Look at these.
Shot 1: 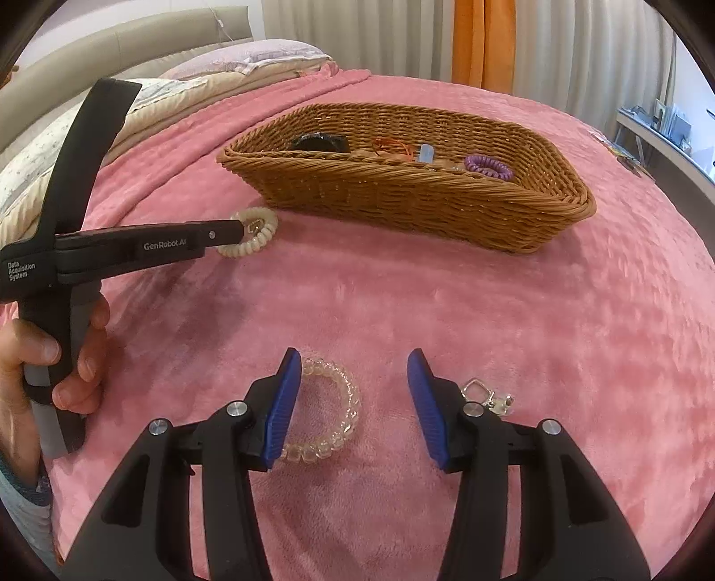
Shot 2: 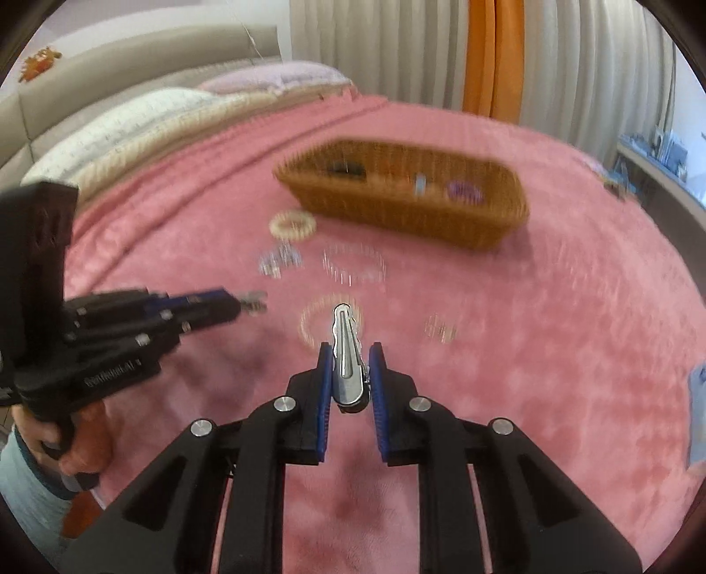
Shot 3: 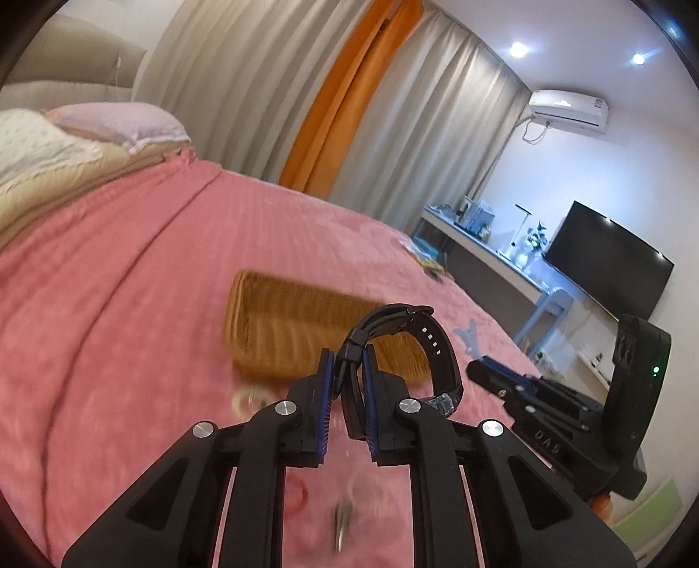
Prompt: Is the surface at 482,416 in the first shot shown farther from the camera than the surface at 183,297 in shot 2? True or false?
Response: False.

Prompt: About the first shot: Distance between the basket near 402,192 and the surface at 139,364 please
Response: 20.0 centimetres.

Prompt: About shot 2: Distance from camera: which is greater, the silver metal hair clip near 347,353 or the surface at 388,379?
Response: The silver metal hair clip near 347,353.

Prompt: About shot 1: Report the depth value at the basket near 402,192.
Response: 16.5 centimetres.

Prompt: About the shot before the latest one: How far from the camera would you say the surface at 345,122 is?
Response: 75.9 centimetres.

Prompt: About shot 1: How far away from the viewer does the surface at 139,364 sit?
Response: 12.8 centimetres.

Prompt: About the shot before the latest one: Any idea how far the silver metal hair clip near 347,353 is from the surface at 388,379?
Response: 2.8 centimetres.

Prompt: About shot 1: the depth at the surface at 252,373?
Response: 12.8 centimetres.

